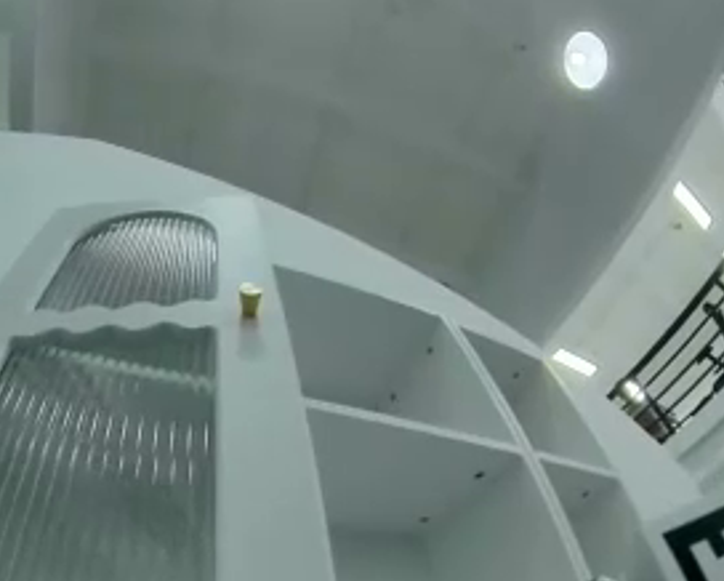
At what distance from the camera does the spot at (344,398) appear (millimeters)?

About 853 millimeters from the camera.

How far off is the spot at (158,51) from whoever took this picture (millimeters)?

The depth is 3339 millimeters.

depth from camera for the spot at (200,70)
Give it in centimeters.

It's roughly 354.8 centimeters from the lens.

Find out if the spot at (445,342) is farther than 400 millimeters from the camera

yep

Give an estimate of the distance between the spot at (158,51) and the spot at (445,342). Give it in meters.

They're about 3.920 meters apart.

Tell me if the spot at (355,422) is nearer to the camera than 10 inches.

nope

